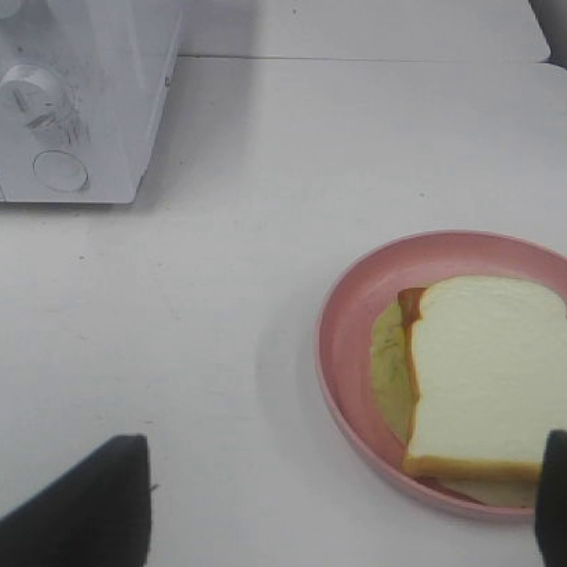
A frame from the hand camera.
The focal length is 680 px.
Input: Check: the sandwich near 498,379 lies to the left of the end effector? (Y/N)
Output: N
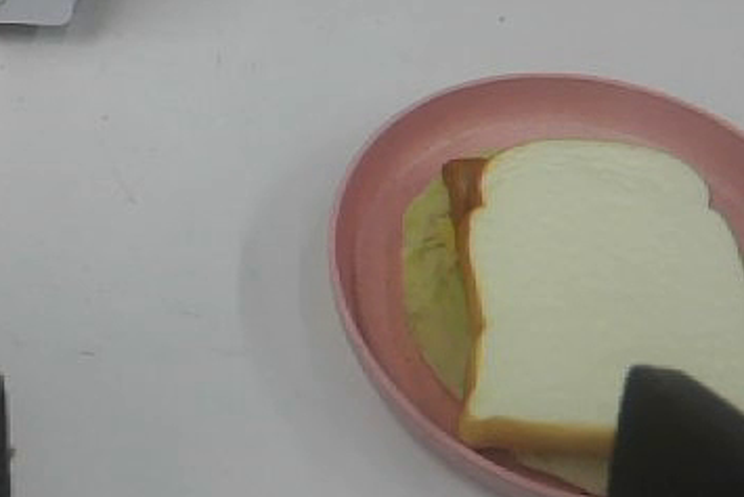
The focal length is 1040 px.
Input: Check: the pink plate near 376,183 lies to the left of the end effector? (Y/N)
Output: N
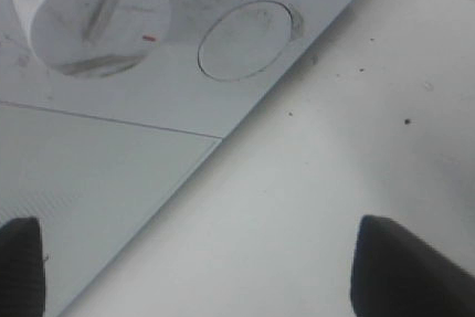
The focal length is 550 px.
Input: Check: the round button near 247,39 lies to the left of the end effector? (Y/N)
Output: N
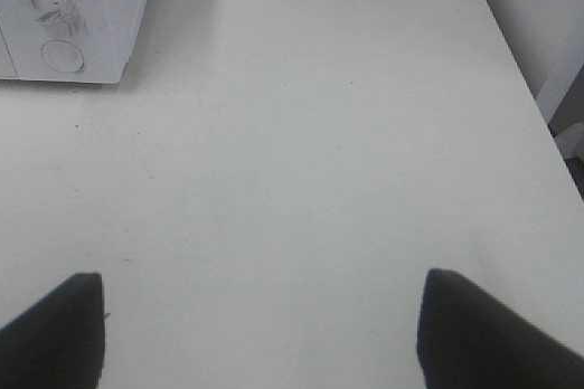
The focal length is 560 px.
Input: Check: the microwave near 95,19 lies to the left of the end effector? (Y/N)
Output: Y
